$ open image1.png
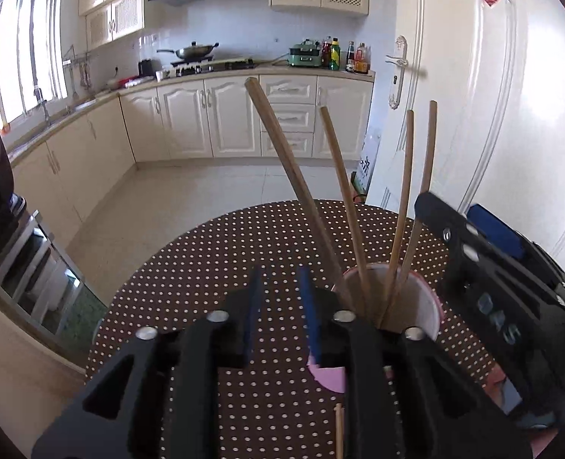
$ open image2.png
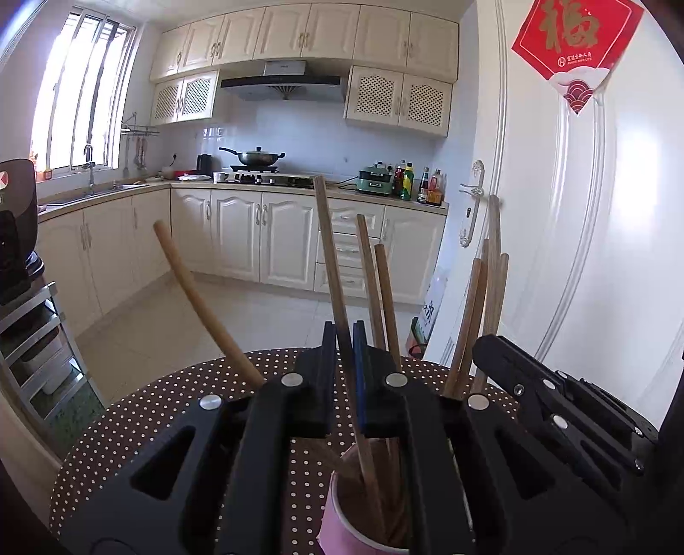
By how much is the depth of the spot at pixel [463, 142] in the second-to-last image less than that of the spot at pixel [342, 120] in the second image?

58 inches.

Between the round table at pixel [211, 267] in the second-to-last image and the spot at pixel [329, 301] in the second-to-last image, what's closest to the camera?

The spot at pixel [329, 301] in the second-to-last image.

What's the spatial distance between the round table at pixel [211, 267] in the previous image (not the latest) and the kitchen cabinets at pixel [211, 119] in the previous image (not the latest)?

Approx. 63 inches.

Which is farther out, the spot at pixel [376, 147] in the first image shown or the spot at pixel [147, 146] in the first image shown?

The spot at pixel [147, 146] in the first image shown.

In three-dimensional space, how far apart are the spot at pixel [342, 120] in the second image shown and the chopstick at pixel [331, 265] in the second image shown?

Approx. 80 inches.

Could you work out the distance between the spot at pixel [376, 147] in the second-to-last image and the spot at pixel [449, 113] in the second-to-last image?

Approx. 27 inches.

